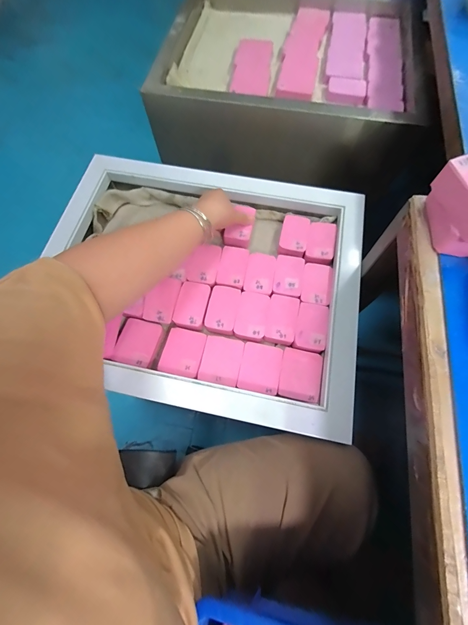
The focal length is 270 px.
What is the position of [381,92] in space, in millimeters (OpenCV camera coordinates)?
(281, -418, 520)

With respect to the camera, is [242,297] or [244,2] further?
[244,2]

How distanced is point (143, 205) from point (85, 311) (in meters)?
0.350

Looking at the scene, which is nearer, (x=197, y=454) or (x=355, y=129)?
(x=197, y=454)

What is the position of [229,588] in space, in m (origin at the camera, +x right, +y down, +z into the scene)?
(-0.006, 0.325, 0.324)

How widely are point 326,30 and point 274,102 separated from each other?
0.844ft

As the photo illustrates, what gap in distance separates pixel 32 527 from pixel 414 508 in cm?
26.6

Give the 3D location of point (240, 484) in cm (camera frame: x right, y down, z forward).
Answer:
(0.9, 23.2, 36.9)

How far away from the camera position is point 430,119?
44.2 cm

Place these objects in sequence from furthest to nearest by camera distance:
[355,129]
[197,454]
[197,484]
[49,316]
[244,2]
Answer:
[244,2] → [355,129] → [197,454] → [197,484] → [49,316]

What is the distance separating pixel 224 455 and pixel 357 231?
0.408 meters

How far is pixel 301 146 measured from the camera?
555 millimetres

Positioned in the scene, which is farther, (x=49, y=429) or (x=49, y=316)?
(x=49, y=316)

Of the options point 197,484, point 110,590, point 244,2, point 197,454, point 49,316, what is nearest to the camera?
point 110,590

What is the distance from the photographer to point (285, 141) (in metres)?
0.559

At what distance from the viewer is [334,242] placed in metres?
0.461

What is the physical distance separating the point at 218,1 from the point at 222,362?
832 mm

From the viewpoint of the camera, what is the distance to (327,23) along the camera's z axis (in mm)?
603

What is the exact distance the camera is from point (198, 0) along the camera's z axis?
2.055 ft

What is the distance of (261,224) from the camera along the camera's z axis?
19.93 inches

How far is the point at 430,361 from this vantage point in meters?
0.225

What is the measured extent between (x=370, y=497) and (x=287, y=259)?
0.358 meters

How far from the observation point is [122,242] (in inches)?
12.25
